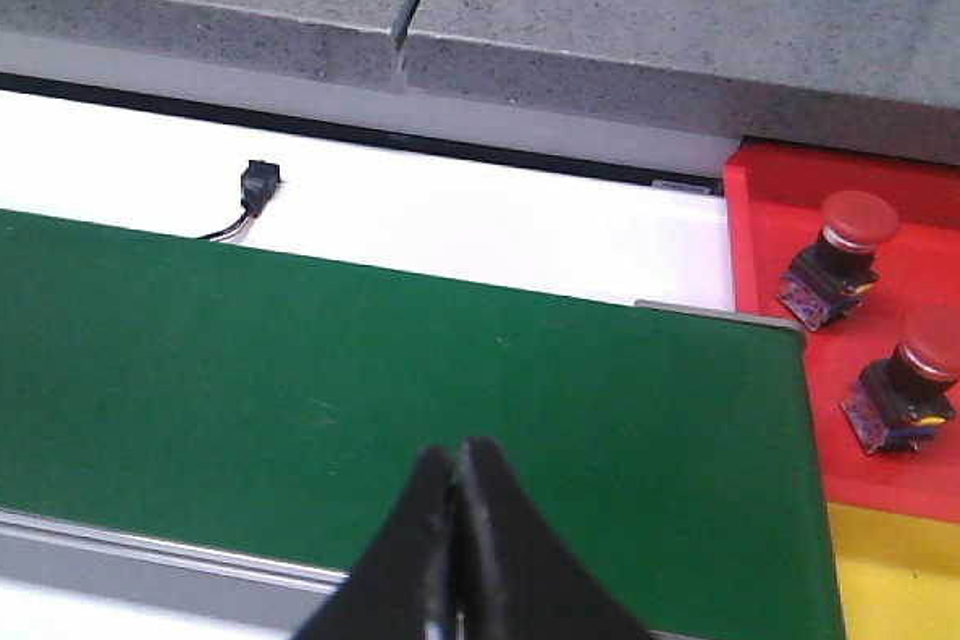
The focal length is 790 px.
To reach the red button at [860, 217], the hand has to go right.
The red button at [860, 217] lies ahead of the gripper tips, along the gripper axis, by 29.7cm.
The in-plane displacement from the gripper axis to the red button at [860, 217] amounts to 20.2cm right and 3.8cm down.
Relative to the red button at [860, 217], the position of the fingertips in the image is lower.
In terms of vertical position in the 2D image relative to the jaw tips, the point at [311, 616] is further down.
